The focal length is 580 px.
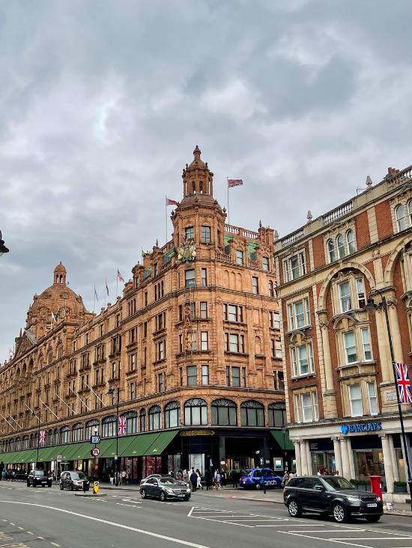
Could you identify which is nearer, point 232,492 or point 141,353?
point 232,492

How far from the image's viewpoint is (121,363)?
236 feet

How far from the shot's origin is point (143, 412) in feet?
211

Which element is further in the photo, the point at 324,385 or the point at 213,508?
the point at 324,385

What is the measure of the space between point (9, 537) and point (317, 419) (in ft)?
82.2

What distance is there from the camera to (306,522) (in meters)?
23.4

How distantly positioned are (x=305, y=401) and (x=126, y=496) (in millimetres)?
15148

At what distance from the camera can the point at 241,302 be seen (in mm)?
62210

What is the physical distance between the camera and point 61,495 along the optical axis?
150ft

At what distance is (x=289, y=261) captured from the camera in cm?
4476

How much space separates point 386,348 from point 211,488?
79.6 ft

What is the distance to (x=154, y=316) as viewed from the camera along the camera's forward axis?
2575 inches

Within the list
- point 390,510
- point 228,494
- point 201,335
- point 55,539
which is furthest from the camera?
point 201,335

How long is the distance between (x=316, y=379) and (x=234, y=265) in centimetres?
2454

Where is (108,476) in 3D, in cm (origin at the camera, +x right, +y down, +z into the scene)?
(-1171, 2451, 7083)

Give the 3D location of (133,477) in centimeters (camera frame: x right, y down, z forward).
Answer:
(-813, 2292, 6594)

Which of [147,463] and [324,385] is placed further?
[147,463]

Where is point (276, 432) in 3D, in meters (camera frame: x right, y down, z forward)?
(7.40, 16.59, 61.00)

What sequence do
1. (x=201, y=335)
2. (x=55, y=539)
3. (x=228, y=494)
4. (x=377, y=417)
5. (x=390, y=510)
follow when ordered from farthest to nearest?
(x=201, y=335) → (x=228, y=494) → (x=377, y=417) → (x=390, y=510) → (x=55, y=539)

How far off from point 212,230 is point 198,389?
1719cm

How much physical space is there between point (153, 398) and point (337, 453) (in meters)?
28.3

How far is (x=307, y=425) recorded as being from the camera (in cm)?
4058

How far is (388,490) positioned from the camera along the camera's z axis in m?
33.5
